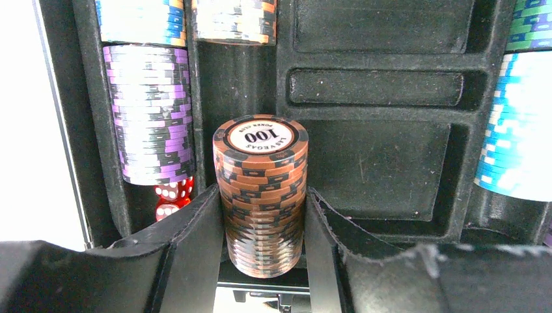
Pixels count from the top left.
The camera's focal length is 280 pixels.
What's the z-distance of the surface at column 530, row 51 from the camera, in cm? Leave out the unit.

12.6

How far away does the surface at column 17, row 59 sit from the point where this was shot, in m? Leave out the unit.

0.174

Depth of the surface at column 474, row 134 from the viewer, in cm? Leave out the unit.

14.7

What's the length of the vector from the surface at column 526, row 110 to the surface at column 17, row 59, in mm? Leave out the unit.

283

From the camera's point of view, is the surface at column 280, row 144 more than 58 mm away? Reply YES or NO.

YES

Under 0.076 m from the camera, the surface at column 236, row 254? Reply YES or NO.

NO

